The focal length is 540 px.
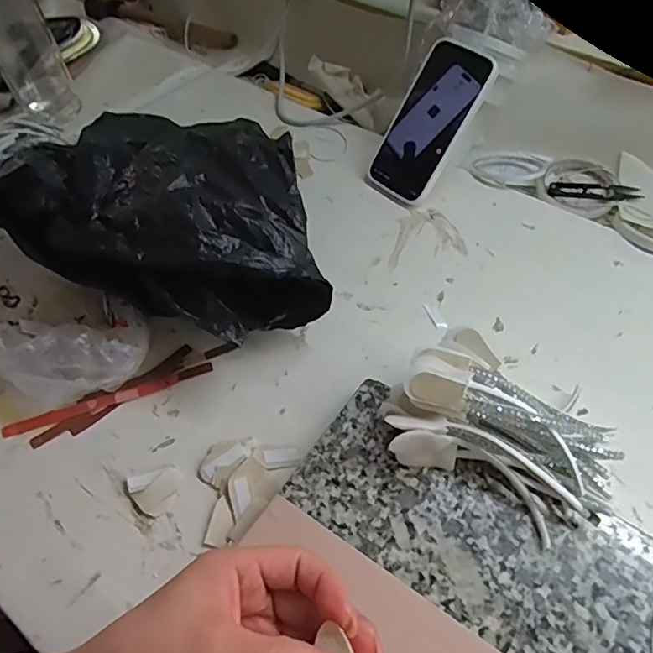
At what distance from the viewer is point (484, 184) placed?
0.634 meters

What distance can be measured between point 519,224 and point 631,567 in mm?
358

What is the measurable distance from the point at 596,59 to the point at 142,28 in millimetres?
727

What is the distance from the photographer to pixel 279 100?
750 mm

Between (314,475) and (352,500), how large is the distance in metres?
0.033

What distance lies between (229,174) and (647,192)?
1.572 ft

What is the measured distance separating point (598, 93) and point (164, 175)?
51.5cm

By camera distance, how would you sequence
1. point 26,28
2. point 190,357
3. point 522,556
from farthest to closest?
point 26,28, point 190,357, point 522,556

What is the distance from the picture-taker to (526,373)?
473mm

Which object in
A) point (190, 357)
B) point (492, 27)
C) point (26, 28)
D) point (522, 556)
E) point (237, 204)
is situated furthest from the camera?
point (26, 28)

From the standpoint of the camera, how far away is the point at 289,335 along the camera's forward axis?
499mm

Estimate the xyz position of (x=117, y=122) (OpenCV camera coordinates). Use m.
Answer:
(-0.207, -0.202, 0.530)

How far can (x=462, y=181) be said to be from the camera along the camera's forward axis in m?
0.636

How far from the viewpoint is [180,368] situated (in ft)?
1.594

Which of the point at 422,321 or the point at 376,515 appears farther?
the point at 422,321

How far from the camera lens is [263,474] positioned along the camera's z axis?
42.1 cm

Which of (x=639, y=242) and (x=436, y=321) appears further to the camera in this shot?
(x=639, y=242)

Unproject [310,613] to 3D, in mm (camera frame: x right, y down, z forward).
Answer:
(-8, 141, 265)

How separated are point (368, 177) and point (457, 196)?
105 millimetres

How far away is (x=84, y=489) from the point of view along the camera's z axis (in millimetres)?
421

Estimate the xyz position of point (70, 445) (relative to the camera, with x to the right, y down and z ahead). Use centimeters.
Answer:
(-21.2, 9.9, 44.9)

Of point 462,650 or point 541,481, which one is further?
point 541,481

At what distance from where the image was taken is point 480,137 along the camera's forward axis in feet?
2.285
